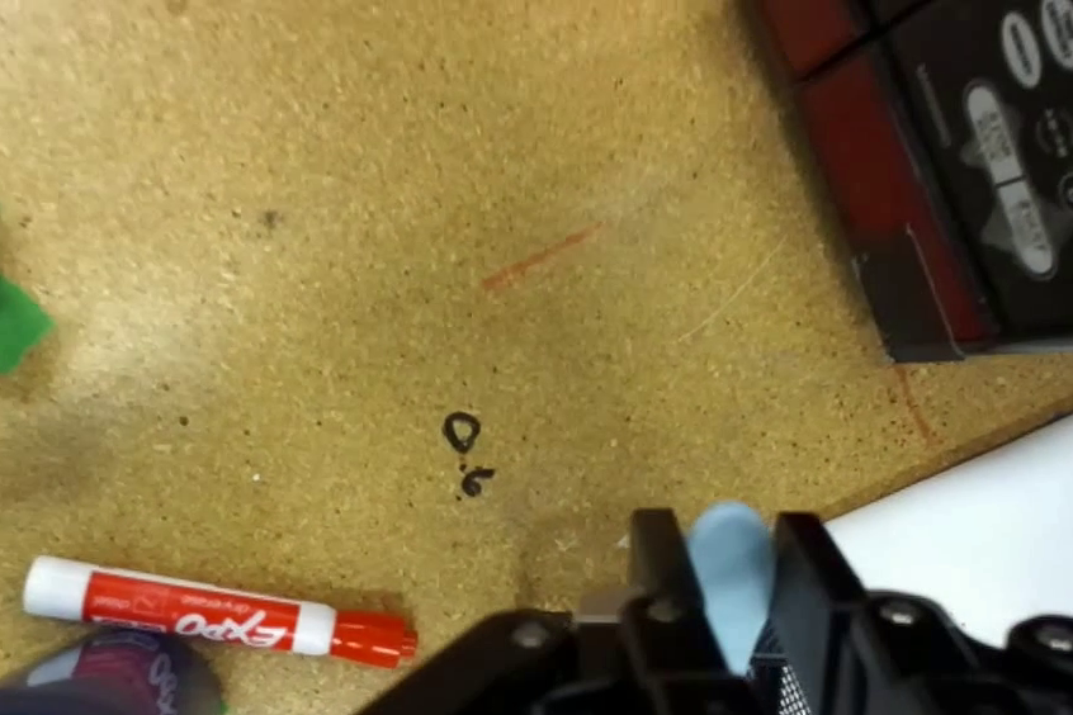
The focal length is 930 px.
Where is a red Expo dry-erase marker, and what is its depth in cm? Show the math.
Pixel: (216, 612)
Endpoints: (25, 584), (415, 643)
Size in pixels = sqrt((415 - 25)^2 + (643 - 584)^2) = 394 px
Actual size: about 11.7 cm
Distance from the camera = focal length * actual size / size in pixels = 930 * 11.7 / 394 = 27.6 cm
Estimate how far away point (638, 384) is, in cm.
33.2
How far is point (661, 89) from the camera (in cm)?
32.4
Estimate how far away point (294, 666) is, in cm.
31.1
